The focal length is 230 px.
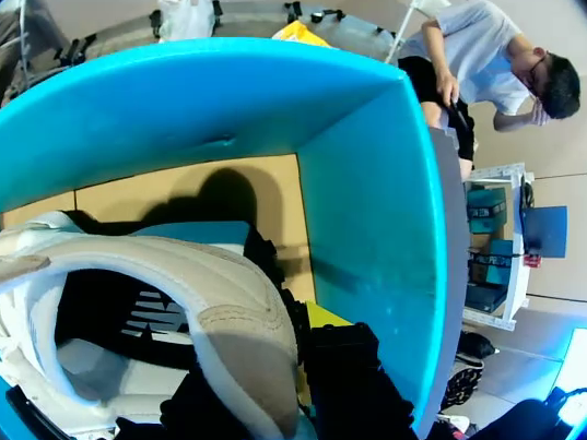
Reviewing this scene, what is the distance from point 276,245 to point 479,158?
6.875 feet

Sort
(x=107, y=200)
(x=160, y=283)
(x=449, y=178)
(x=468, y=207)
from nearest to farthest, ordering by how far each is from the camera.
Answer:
1. (x=160, y=283)
2. (x=107, y=200)
3. (x=449, y=178)
4. (x=468, y=207)

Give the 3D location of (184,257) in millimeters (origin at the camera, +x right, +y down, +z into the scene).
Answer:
(-39, 13, 75)

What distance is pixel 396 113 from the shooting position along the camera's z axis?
0.297 ft

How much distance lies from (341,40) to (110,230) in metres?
1.689

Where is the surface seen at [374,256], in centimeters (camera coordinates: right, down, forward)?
(4.7, 2.1, 12.7)

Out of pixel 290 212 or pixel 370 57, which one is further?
pixel 370 57

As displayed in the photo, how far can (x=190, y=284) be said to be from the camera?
0.067m

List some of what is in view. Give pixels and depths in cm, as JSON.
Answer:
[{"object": "white sneaker", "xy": [197, 278], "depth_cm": 6.9}]

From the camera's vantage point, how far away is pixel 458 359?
89.2 cm

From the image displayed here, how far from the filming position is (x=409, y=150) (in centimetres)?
9.0

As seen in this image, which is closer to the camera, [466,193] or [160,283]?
[160,283]

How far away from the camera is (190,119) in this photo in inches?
3.79

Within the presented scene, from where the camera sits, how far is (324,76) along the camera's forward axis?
8.0cm

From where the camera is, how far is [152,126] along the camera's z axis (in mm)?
90

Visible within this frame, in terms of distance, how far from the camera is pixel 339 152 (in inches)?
5.57

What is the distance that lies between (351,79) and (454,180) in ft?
1.126

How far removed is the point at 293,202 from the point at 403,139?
12.7cm
